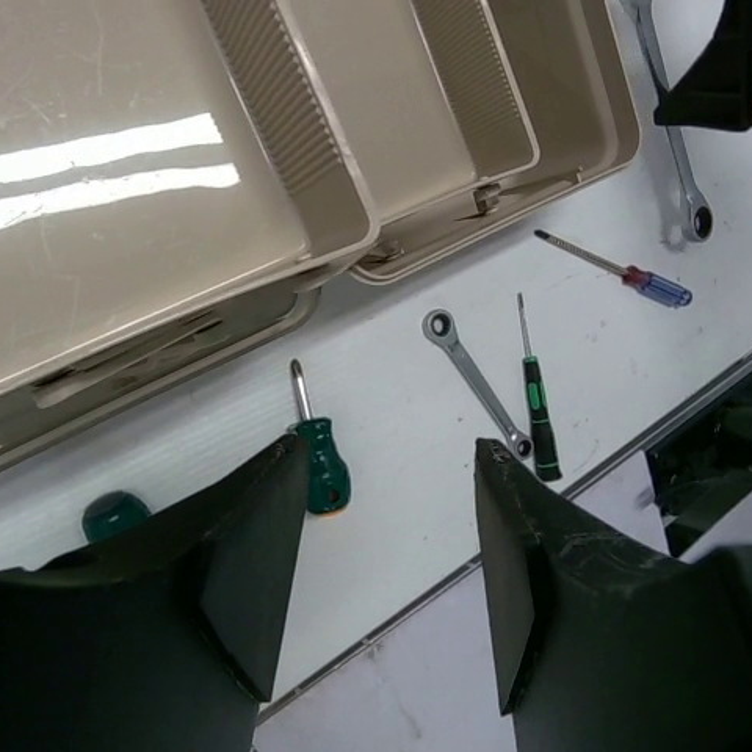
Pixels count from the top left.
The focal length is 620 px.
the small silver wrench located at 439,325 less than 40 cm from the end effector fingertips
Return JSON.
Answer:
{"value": true}
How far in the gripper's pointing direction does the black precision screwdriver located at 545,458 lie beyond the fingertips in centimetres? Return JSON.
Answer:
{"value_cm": 17.6}
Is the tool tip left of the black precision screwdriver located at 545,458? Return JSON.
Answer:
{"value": true}
